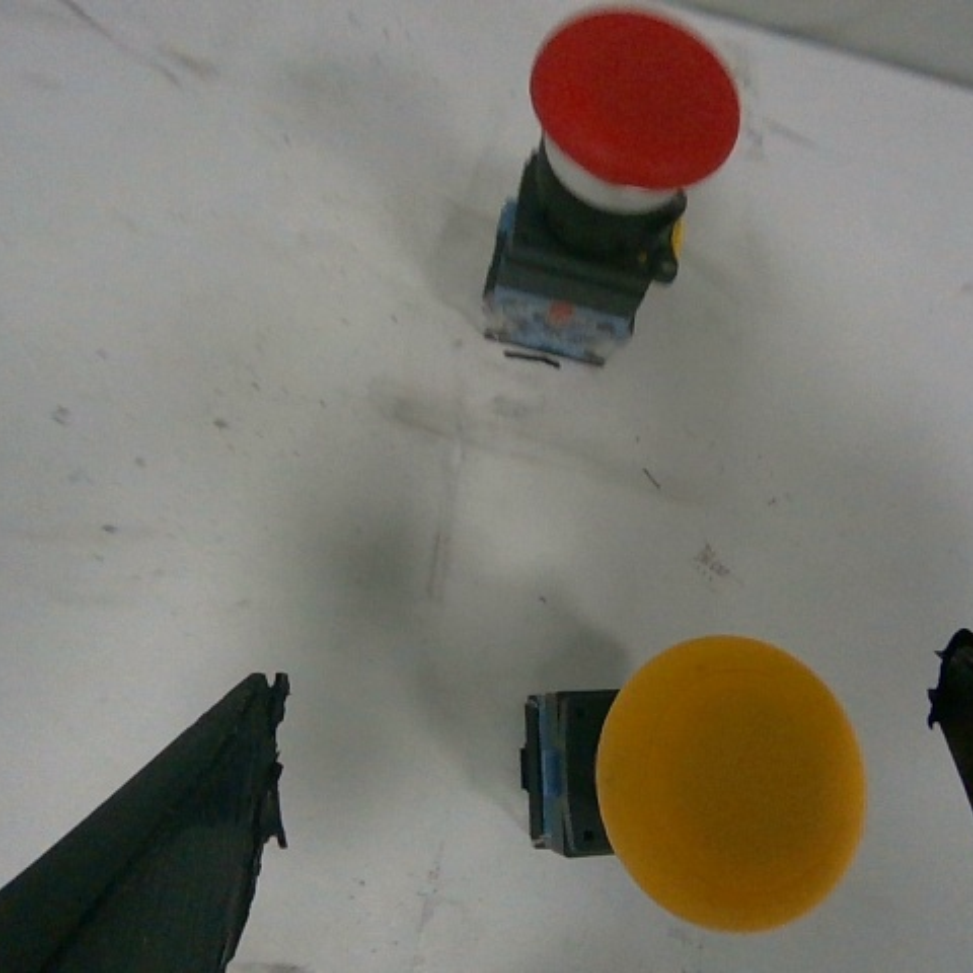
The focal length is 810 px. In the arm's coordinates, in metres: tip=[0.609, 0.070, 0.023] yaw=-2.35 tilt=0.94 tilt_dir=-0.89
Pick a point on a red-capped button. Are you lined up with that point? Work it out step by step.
Red-capped button: pixel (633, 98)
Going straight down, the gripper lands at: (486, 747)
Offset right in the picture ≈ 0.012 m
Offset up in the picture ≈ 0.103 m
Picture right, in the arm's axes = (cos(yaw), sin(yaw)) = (cos(-2.35), sin(-2.35)) = (-0.703, -0.711)
Picture up, in the arm's axes = (-sin(yaw), cos(yaw)) = (0.711, -0.703)
Move = offset right × picture right + offset up × picture up = 0.012 × (-0.703, -0.711) + 0.103 × (0.711, -0.703) = (0.065, -0.081) m
New position = tip + move = (0.609, 0.070) + (0.065, -0.081) = (0.674, -0.011) m
Length of the move = √(0.065² + (-0.081)²) = 0.104 m
Lined up (within 0.02 m)? 0.104 ≥ 0.02, so no
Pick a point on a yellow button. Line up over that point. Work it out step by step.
Yellow button: pixel (732, 779)
Going straight down, the gripper lands at: (486, 747)
Offset right in the picture ≈ 0.023 m
Offset up in the picture ≈ -0.011 m
Picture right, in the arm's axes = (cos(yaw), sin(yaw)) = (cos(-2.35), sin(-2.35)) = (-0.703, -0.711)
Picture up, in the arm's axes = (-sin(yaw), cos(yaw)) = (0.711, -0.703)
Move = offset right × picture right + offset up × picture up = 0.023 × (-0.703, -0.711) + (-0.011) × (0.711, -0.703) = (-0.024, -0.009) m
New position = tip + move = (0.609, 0.070) + (-0.024, -0.009) = (0.585, 0.061) m
Length of the move = √((-0.024)² + (-0.009)²) = 0.026 m
Lined up already (within 0.02 m)? 0.026 ≥ 0.02, so no
